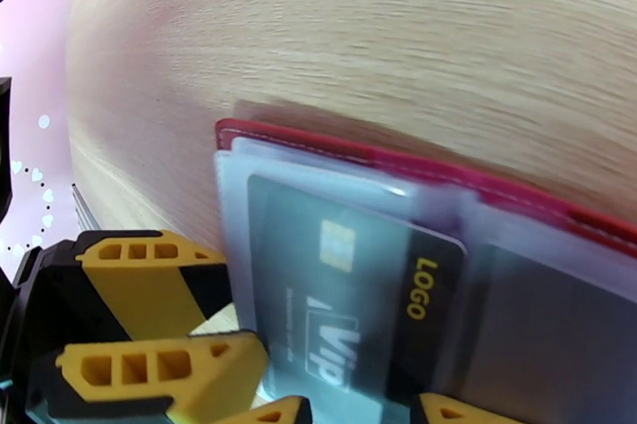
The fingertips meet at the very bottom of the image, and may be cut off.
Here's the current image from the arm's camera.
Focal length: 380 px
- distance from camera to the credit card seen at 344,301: 3.5 inches
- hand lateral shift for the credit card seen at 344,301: 0.2 inches to the left
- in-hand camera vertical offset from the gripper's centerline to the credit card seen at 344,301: 1.1 inches up
